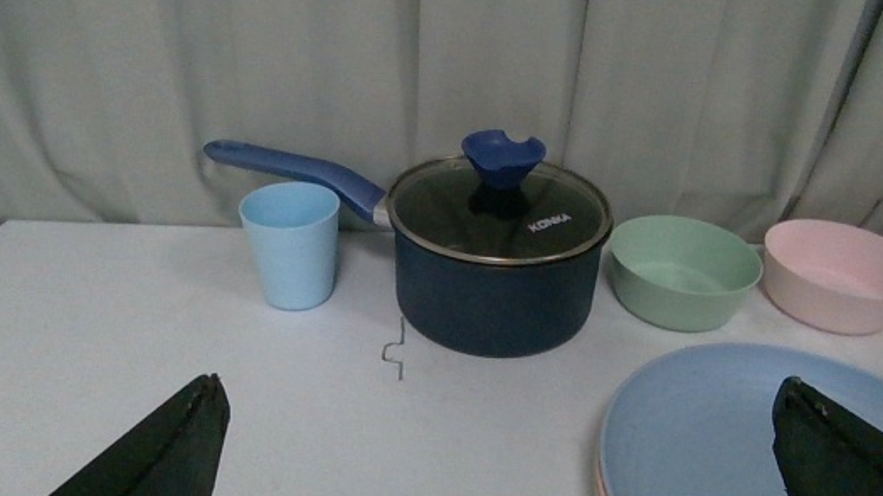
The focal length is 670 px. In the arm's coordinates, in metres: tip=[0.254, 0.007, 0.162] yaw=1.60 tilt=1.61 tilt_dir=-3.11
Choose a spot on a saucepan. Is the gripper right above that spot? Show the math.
Saucepan: pixel (498, 271)
Spot straight below the gripper: below the picture
Gap right in the picture ≈ 0.046 m
Gap up in the picture ≈ 0.310 m
Picture right, in the arm's axes = (cos(yaw), sin(yaw)) = (cos(1.60), sin(1.60)) = (-0.029, 1.000)
Picture up, in the arm's axes = (-sin(yaw), cos(yaw)) = (-1.000, -0.029)
Move = gap right · picture right + gap up · picture up = 0.046 · (-0.029, 1.000) + 0.310 · (-1.000, -0.029) = (-0.311, 0.037) m
New position = tip + move = (0.254, 0.007) + (-0.311, 0.037) = (-0.057, 0.044) m
Length of the move = √((-0.311)² + 0.037²) = 0.313 m
Lined up (within 0.02 m)? 0.313 ≥ 0.02, so no
